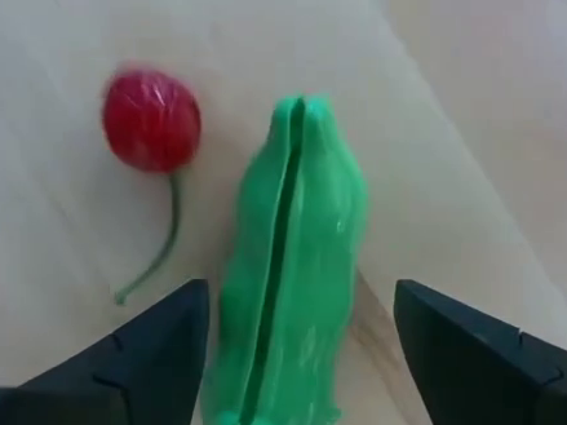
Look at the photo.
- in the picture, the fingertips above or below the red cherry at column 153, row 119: below
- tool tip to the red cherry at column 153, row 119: 2.4 in
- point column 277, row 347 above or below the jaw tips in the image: below
